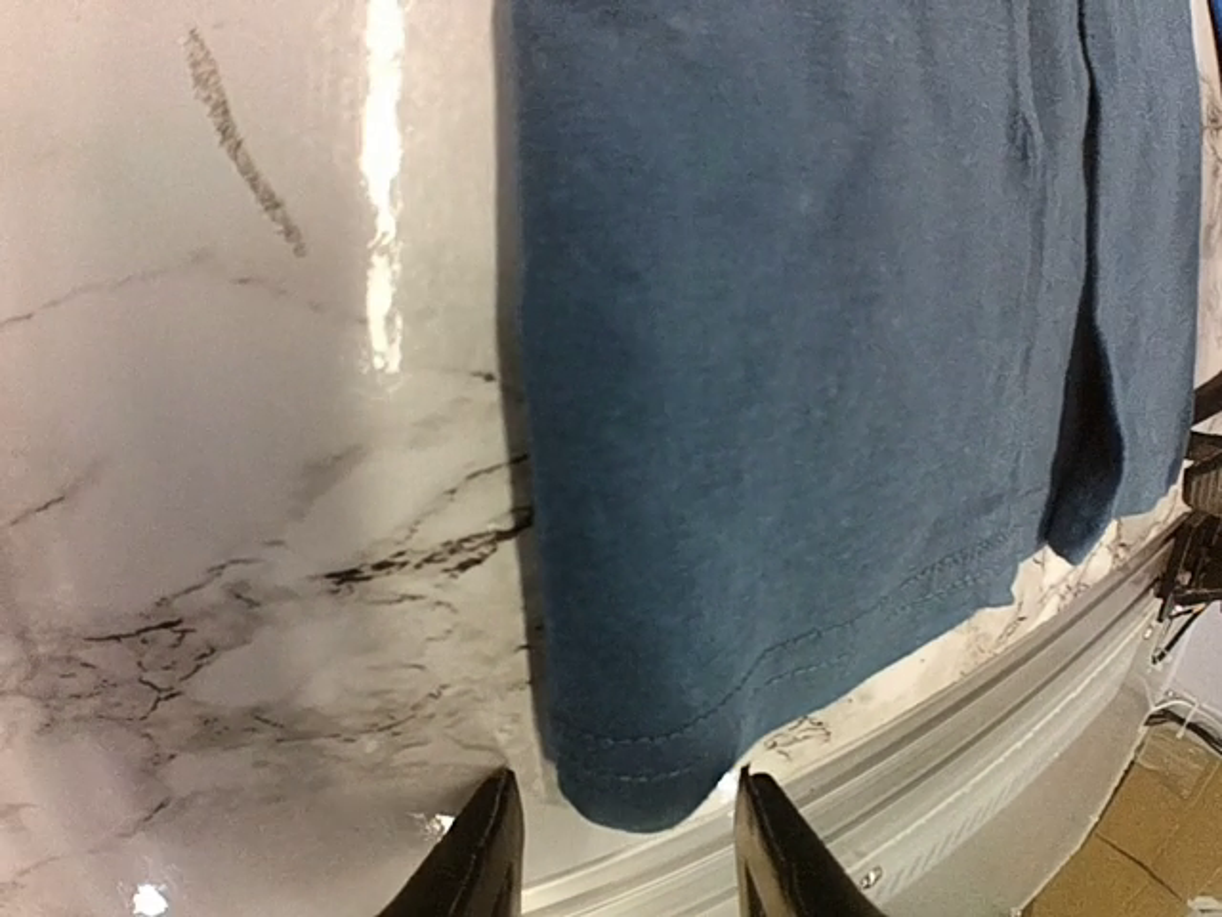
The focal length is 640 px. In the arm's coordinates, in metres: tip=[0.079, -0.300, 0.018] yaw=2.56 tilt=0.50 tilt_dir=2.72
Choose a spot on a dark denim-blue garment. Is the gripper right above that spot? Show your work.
Dark denim-blue garment: pixel (860, 256)
Going straight down, the gripper lands at: (620, 794)
Error right in the picture: about 0.045 m
Error up in the picture: about 0.081 m
Picture right, in the arm's axes = (cos(yaw), sin(yaw)) = (cos(2.56), sin(2.56)) = (-0.836, 0.549)
Picture up, in the arm's axes = (-sin(yaw), cos(yaw)) = (-0.549, -0.836)
Move = error right * picture right + error up * picture up = 0.045 * (-0.836, 0.549) + 0.081 * (-0.549, -0.836) = (-0.082, -0.043) m
Goal = tip + move = (0.079, -0.300) + (-0.082, -0.043) = (-0.003, -0.343) m
Length of the move = sqrt((-0.082)^2 + (-0.043)^2) = 0.093 m
Lined up (within 0.02 m)? 0.093 >= 0.02, so no
